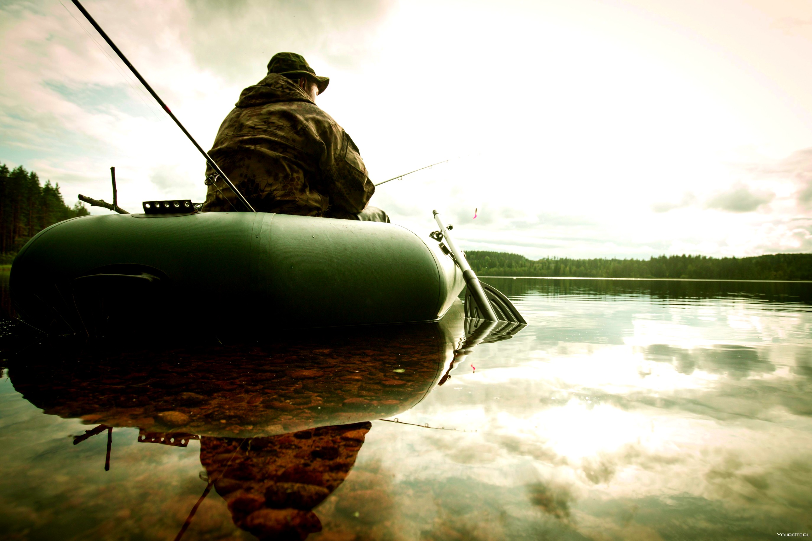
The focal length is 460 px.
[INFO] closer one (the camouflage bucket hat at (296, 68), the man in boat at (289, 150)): The man in boat.
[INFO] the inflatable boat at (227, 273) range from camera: 4.9 ft.
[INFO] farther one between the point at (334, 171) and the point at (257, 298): The point at (334, 171).
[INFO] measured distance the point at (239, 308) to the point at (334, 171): 2.3 ft.
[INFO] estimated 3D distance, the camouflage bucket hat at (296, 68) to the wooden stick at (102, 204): 3.3 ft.
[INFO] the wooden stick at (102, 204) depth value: 5.1 ft.
